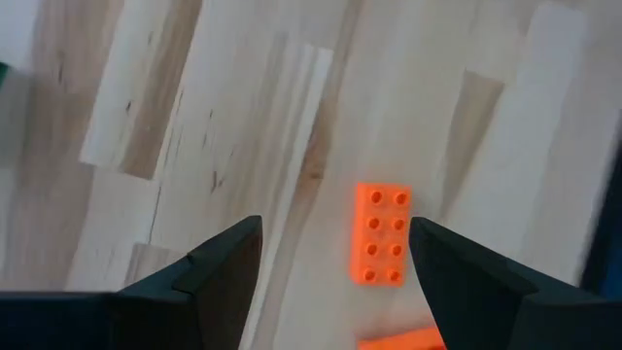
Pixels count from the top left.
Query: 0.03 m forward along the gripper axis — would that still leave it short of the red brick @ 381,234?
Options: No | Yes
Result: Yes
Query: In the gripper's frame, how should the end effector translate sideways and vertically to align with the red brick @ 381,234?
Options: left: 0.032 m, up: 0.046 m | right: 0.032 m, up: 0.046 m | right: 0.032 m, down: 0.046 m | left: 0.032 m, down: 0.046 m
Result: right: 0.032 m, down: 0.046 m
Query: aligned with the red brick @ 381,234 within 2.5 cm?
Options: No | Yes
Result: No
